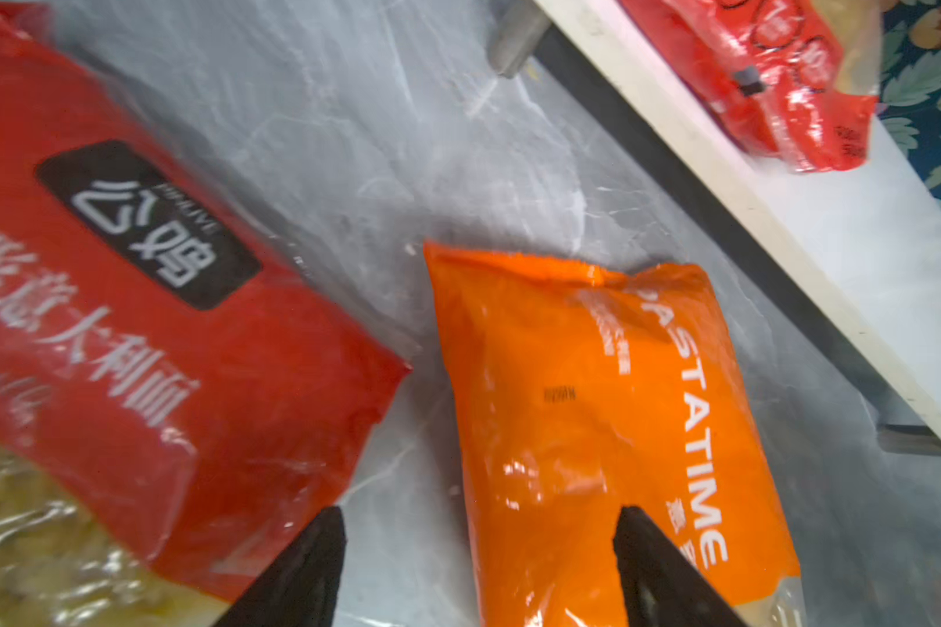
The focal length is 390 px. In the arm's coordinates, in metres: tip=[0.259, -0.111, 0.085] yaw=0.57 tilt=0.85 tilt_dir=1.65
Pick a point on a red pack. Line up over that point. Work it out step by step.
Red pack: at (152, 359)
Going straight down, the gripper lands at: (392, 486)
Offset right in the image ≈ -0.074 m
Offset up in the image ≈ 0.039 m
Image right, in the arm's axes = (cos(yaw), sin(yaw)) = (cos(0.57), sin(0.57)) = (0.842, 0.540)
Image up, in the arm's axes = (-sin(yaw), cos(yaw)) = (-0.540, 0.842)
Move = offset right × image right + offset up × image up = -0.074 × (0.842, 0.540) + 0.039 × (-0.540, 0.842) = (-0.083, -0.007) m
Target = tip + move = (0.259, -0.111) + (-0.083, -0.007) = (0.176, -0.118) m
Length of the move = √((-0.083)² + (-0.007)²) = 0.083 m
Lined up before the move (within 0.02 m)? 0.083 ≥ 0.02, so no
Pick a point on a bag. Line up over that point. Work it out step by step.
Bag: at (605, 415)
Going straight down, the gripper lands at: (392, 486)
Offset right in the image ≈ 0.068 m
Offset up in the image ≈ 0.026 m
Image right, in the arm's axes = (cos(yaw), sin(yaw)) = (cos(0.57), sin(0.57)) = (0.842, 0.540)
Image up, in the arm's axes = (-sin(yaw), cos(yaw)) = (-0.540, 0.842)
Move = offset right × image right + offset up × image up = 0.068 × (0.842, 0.540) + 0.026 × (-0.540, 0.842) = (0.043, 0.059) m
Target = tip + move = (0.259, -0.111) + (0.043, 0.059) = (0.302, -0.052) m
Length of the move = √(0.043² + 0.059²) = 0.073 m
Lined up before the move (within 0.02 m)? 0.073 ≥ 0.02, so no
